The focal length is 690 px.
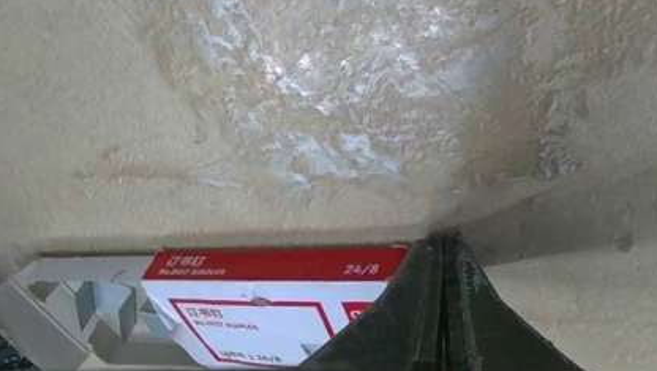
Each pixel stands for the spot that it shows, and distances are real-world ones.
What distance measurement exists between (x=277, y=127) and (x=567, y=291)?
7.1cm

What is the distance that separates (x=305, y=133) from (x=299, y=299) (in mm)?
41

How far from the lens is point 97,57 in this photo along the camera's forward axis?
0.475ft

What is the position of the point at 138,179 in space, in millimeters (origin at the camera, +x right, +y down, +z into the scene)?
(-43, -2, 167)

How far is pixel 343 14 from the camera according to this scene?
11.7 cm

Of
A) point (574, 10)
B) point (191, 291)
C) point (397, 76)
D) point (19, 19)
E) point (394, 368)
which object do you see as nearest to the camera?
point (394, 368)

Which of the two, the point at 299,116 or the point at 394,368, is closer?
the point at 394,368

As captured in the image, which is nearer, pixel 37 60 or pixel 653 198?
pixel 653 198

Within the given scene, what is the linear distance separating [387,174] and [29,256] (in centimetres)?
11.9

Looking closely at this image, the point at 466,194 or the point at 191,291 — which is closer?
the point at 466,194

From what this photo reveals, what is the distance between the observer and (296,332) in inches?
6.57

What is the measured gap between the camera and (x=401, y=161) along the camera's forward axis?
0.14 meters

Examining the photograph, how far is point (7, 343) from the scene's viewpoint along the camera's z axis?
0.703ft

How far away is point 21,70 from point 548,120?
0.11 meters

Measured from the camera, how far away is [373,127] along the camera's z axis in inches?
5.19

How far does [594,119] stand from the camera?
11.3 centimetres

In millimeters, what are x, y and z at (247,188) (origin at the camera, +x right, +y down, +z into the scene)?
(-17, 1, 157)

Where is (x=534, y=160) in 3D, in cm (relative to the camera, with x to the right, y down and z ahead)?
(3.8, -0.5, 12.3)

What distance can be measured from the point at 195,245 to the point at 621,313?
10.3cm

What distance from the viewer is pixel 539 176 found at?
0.411 feet

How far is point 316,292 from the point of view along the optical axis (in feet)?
0.51

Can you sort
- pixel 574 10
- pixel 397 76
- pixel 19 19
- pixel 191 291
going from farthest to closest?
pixel 191 291 → pixel 19 19 → pixel 397 76 → pixel 574 10

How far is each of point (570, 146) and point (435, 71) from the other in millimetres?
28
